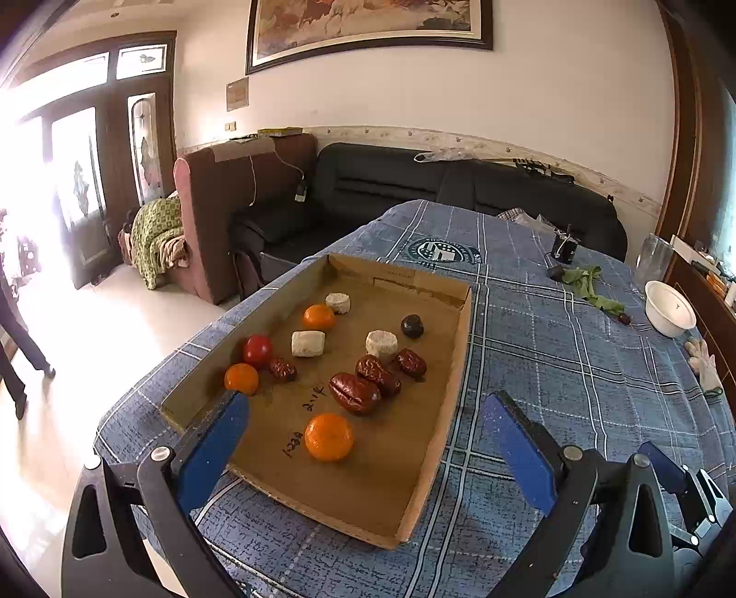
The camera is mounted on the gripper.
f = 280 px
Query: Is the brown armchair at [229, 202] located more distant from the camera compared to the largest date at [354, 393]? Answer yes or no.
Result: Yes
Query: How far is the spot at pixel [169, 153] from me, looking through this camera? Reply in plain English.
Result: Maybe 2285 millimetres.
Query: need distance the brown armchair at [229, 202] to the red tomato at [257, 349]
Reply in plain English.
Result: It comes to 1382 millimetres.
